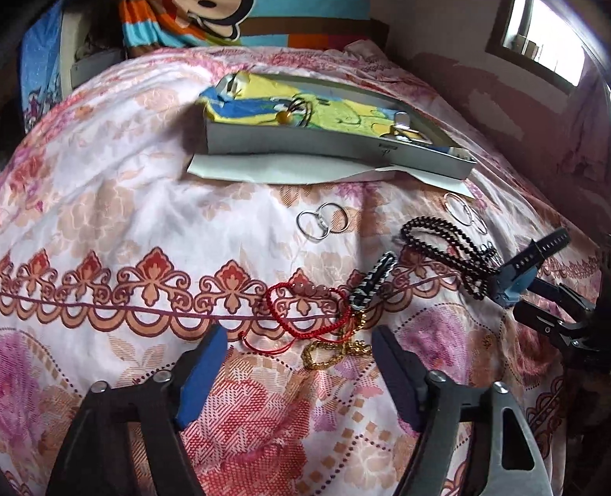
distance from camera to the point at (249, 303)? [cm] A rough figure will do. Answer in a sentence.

In camera coordinates, the point at (249, 303) has a depth of 14 centimetres.

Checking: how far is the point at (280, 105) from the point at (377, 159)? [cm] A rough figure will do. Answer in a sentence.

The point at (280, 105) and the point at (377, 159) sit about 18 centimetres from each other.

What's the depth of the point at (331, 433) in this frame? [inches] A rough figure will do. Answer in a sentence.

The depth of the point at (331, 433) is 4 inches.

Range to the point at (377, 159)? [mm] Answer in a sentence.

The point at (377, 159) is at a depth of 243 millimetres.

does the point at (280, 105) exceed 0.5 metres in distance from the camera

No

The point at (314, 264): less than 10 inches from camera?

Yes

